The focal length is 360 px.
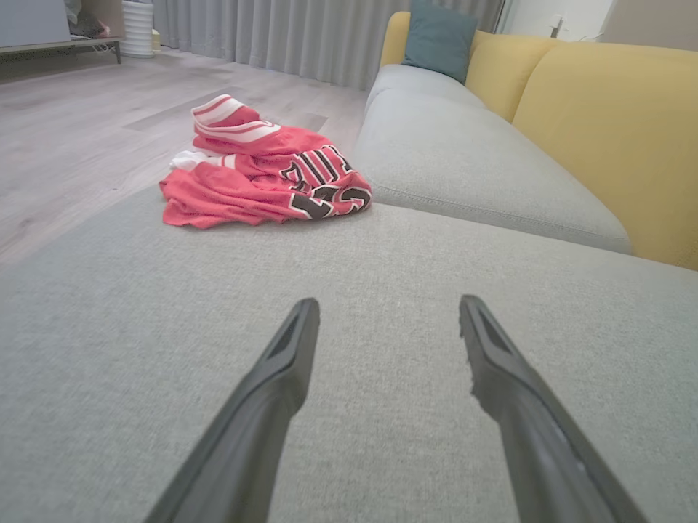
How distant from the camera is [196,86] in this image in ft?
7.848

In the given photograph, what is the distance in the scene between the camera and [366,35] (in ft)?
10.555

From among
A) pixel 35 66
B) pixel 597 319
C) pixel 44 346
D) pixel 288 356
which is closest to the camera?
pixel 288 356

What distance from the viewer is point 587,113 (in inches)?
36.25

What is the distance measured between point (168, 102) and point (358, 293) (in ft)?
7.032

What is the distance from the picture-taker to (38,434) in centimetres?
17.5

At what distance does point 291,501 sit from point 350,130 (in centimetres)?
215.1

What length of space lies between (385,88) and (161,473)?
1641 mm

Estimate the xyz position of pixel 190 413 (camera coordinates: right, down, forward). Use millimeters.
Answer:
(-82, 79, 189)

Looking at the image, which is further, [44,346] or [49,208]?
[49,208]

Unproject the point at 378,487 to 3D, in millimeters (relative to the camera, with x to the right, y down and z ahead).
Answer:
(14, 111, 167)

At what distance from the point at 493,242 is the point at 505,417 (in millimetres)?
346

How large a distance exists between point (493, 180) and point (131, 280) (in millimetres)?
591

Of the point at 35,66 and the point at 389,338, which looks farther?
the point at 35,66

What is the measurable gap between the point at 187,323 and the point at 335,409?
4.43 inches

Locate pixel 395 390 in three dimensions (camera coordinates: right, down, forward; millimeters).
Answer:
(28, 78, 209)

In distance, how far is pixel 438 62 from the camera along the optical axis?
2.366 m

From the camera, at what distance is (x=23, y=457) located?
166mm

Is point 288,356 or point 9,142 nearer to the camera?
point 288,356

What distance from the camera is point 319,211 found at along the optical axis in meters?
0.360

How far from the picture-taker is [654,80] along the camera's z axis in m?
0.698

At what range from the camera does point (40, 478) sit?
160mm

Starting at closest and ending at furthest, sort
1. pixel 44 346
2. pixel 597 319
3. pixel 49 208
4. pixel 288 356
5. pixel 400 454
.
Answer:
pixel 288 356
pixel 400 454
pixel 44 346
pixel 597 319
pixel 49 208
